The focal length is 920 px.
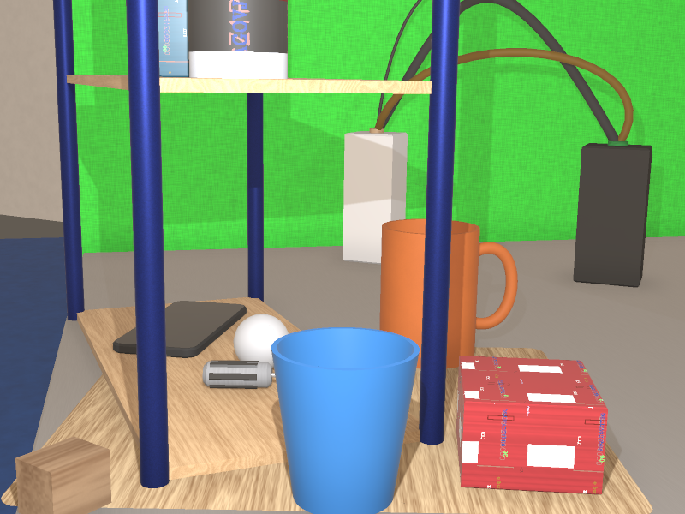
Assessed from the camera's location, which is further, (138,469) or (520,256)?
(520,256)

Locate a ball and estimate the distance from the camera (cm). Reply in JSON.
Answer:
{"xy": [258, 337], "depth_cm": 67.7}

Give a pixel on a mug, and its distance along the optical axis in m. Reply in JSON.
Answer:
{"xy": [463, 284], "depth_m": 0.726}

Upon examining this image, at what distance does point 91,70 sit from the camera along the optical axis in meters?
1.141

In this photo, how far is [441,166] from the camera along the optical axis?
54.7cm

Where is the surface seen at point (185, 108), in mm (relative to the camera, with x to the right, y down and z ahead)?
(-201, -190, 1175)

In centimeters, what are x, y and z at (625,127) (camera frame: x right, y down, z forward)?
(31.7, -14.5, 102.6)

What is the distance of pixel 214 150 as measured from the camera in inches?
46.98

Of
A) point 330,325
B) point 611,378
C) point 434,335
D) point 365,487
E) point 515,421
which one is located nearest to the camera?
point 365,487

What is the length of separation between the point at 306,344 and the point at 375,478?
3.42 inches

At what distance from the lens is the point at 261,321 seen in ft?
2.243

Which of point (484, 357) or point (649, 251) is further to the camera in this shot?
point (649, 251)

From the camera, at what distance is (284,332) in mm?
689

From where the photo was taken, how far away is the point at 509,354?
0.774 metres

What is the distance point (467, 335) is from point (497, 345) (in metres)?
0.069

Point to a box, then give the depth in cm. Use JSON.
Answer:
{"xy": [529, 426], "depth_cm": 50.9}

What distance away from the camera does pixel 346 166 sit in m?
1.128

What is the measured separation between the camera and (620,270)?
3.383ft

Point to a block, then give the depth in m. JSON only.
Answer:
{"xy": [64, 478], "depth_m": 0.468}

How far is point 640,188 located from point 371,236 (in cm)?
32.1

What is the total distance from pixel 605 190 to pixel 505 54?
189 mm
